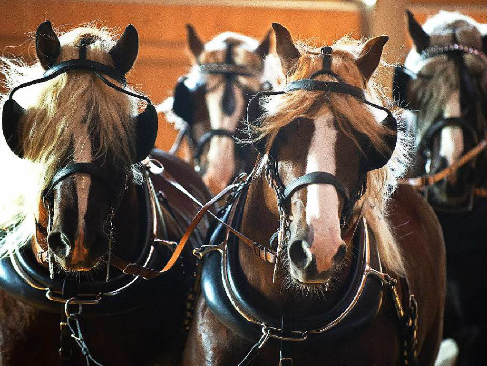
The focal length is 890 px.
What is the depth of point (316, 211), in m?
2.059
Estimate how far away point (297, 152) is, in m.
2.161
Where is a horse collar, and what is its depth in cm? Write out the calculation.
Location: (260, 308)
Endpoints: (201, 285), (381, 298)
Span in pixels = √((381 − 201)² + (298 − 285)²) = 180 px
Physical span ≈ 47.0 cm
Depth = focal length × physical span ÷ span in pixels = 890 × 47.0 ÷ 180 = 232.4 cm
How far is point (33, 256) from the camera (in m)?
2.413
